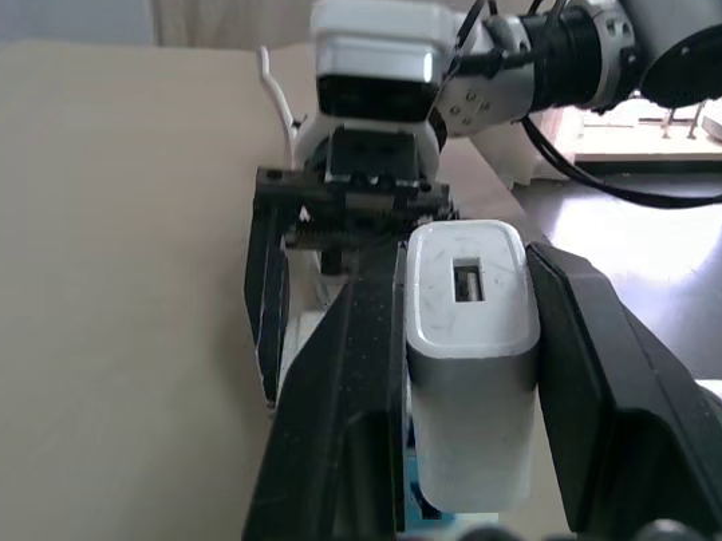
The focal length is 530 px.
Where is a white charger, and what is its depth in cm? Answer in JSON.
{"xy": [469, 362], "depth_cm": 8.0}
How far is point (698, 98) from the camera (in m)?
0.32
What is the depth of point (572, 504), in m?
0.07
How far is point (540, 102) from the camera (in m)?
0.30
